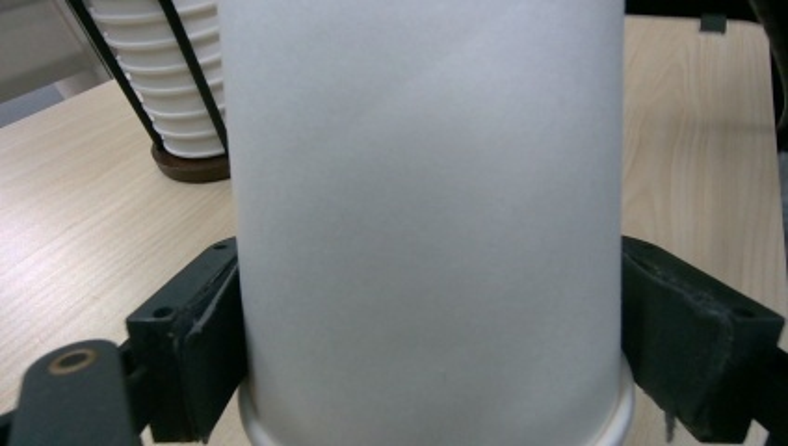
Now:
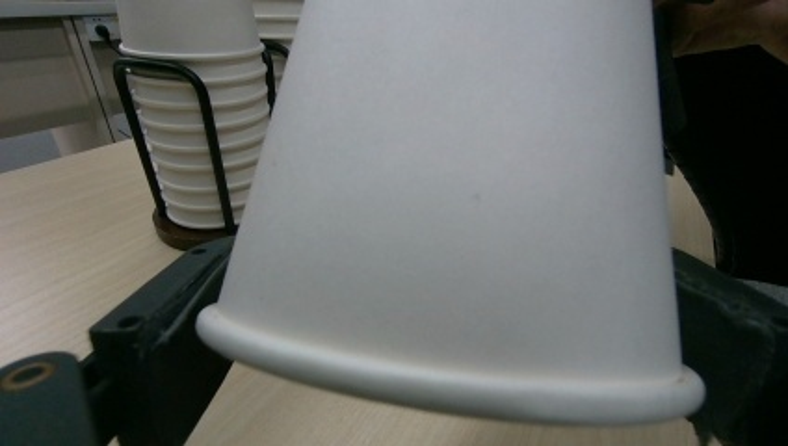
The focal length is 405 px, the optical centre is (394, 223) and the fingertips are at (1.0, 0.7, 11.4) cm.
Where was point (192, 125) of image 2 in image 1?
[166, 40]
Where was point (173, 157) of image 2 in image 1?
[155, 81]
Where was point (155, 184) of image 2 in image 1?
[145, 117]
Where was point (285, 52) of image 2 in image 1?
out of view
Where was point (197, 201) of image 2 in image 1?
[191, 127]
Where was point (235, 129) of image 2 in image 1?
[211, 39]
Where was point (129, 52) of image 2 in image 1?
out of view
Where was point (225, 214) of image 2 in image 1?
[222, 138]
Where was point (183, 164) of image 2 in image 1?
[166, 88]
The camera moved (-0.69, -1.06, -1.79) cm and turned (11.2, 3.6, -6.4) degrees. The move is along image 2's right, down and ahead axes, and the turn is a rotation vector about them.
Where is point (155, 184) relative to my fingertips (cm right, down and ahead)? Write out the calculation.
Same point in image 1: (145, 117)
Lens distortion: small
Without the rotation = (145, 117) rotated by (-11.2, -3.6, 6.4) degrees = (128, 168)
Shift in x = 128 - 155 = -27 px
Pixels from centre = 128 - 394 = -266 px
Depth = (focal length * move right - pixels from centre * move ahead) / shift = (405 * (-0.69) - (-266) * (-1.79)) / (-27) = (-279.45 - 476.14) / (-27) = -755.59 / (-27) = 28.0 cm
Right of the camera: about -16.7 cm
Down from the camera: about -2.7 cm
Offset = (right, down, depth) - fingertips = (-16.7, -2.7, 28.0) - (1.0, 0.7, 11.4) = (-17.7, -3.4, 16.6) cm
Between the fingers? no
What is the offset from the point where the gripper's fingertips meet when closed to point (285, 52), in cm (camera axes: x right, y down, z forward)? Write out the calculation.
Same point in image 1: out of view, so can't triangulate
Estimated depth: about 29.6 cm
Right of the camera = (x - centre x) * depth / focal length = (285 - 394) * 29.6 / 405 = -8.0 cm
Down from the camera = (y - centre y) * depth / focal length = (52 - 223) * 29.6 / 405 = -12.5 cm
Offset = (right, down, depth) - fingertips = (-8.0, -12.5, 29.6) - (1.0, 0.7, 11.4) = (-9.0, -13.2, 18.2) cm
Between the fingers? no
